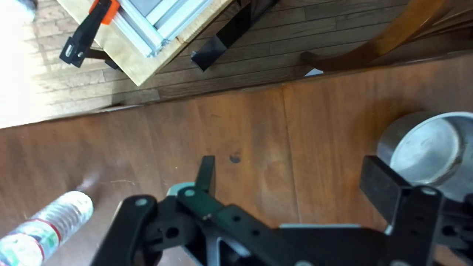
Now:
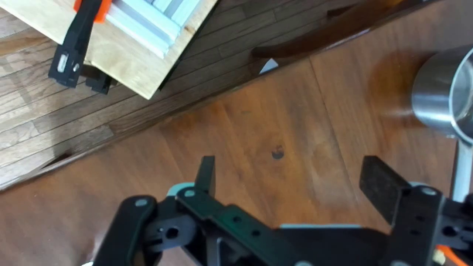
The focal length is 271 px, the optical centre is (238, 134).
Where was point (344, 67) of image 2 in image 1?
[315, 101]
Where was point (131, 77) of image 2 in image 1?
[128, 66]
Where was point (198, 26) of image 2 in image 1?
[186, 38]
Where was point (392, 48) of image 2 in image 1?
[369, 95]
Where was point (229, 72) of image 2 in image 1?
[273, 70]
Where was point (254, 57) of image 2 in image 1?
[301, 60]
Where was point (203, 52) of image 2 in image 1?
[254, 45]
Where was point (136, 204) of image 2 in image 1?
on the gripper
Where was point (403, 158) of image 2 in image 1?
[357, 199]
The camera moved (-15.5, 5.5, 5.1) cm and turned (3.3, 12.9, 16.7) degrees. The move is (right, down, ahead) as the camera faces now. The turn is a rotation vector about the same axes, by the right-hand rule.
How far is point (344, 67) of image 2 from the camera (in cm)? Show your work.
In image 1: (315, 101)
Lens distortion: small
With the camera's turn undone = (315, 101) rotated by (-3.3, -12.9, -16.7) degrees = (243, 106)
Disparity in x = 243 - 344 = -101 px
Pixels from centre = 243 - 238 = 5 px
Depth = (focal length * move right - pixels from centre * move ahead) / disparity = (271 * (-15.5) - 5 * 5.1) / (-101) = (-4200.5 - 25.5) / (-101) = -4226 / (-101) = 41.8 cm
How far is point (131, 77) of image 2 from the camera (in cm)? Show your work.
In image 1: (128, 66)
Lens distortion: small
With the camera's turn undone = (128, 66) rotated by (-3.3, -12.9, -16.7) degrees = (35, 122)
Disparity in x = 35 - 131 = -96 px
Pixels from centre = 35 - 238 = -203 px
Depth = (focal length * move right - pixels from centre * move ahead) / disparity = (271 * (-15.5) - (-203) * 5.1) / (-96) = (-4200.5 - (-1035.3)) / (-96) = -3165.2 / (-96) = 33.0 cm
